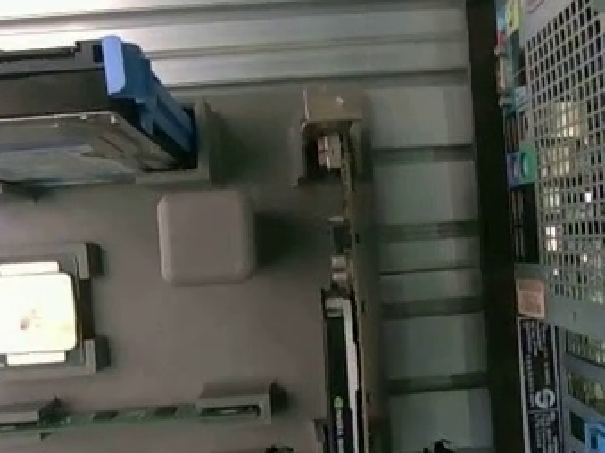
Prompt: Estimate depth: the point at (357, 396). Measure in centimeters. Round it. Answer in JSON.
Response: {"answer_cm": 28}

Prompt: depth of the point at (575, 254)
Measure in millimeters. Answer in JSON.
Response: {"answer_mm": 268}

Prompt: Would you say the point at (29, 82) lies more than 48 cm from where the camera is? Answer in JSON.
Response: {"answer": false}

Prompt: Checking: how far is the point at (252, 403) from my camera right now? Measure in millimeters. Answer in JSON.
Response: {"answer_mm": 331}

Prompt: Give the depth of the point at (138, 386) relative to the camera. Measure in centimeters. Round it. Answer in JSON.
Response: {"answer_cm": 36}

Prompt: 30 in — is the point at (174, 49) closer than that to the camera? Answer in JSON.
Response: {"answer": true}

